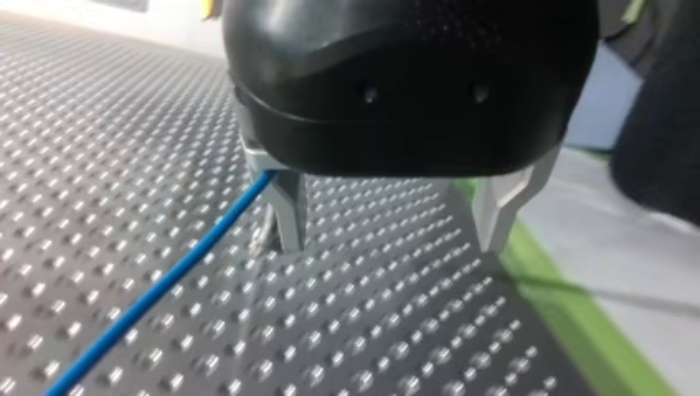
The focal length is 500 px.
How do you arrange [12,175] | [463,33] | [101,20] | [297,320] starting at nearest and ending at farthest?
1. [463,33]
2. [297,320]
3. [12,175]
4. [101,20]

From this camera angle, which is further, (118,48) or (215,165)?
(118,48)

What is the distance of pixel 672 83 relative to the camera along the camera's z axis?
0.64 meters

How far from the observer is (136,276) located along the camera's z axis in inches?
8.67

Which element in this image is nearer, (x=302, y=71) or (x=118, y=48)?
(x=302, y=71)

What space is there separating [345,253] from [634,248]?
28.8 centimetres

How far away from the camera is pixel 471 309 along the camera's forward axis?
0.27m

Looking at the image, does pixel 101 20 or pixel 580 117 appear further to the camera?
pixel 101 20

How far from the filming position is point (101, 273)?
221mm

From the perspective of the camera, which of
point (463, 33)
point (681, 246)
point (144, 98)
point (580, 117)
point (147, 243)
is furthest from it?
point (580, 117)

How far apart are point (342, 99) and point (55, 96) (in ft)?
1.29

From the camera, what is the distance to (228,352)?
0.637ft

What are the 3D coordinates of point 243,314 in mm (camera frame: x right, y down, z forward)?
(-49, 44, 218)

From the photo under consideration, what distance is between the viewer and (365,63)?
0.246 ft

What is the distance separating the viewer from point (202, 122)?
0.42m

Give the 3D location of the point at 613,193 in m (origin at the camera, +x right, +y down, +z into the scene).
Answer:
(0.321, -0.025, 0.629)

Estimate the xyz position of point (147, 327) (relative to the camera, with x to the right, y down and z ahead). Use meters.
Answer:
(-0.081, 0.044, 0.195)

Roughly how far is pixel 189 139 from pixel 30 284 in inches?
7.85

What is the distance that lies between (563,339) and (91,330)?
22.2 cm

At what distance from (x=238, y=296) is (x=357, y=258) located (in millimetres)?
80

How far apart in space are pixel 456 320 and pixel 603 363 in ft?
0.25

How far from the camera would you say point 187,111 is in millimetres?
437

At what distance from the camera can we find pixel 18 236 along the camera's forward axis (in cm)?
22.4
